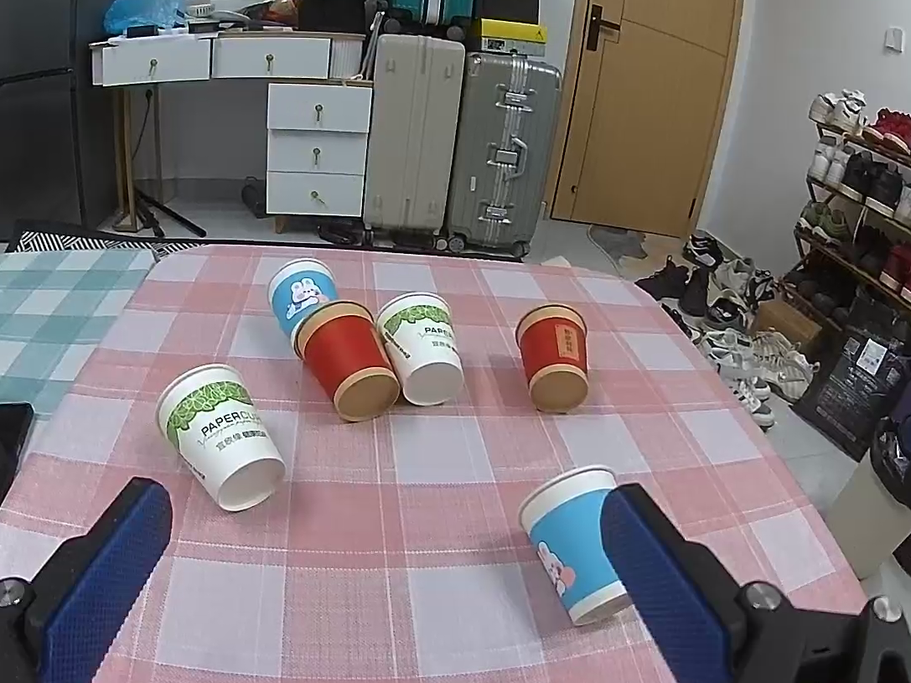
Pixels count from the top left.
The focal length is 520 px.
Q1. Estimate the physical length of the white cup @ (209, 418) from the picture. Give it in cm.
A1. 10 cm

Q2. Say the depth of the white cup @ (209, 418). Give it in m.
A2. 0.32 m

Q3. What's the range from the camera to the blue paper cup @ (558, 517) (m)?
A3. 0.28 m

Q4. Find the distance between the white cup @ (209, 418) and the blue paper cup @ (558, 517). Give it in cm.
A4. 23 cm

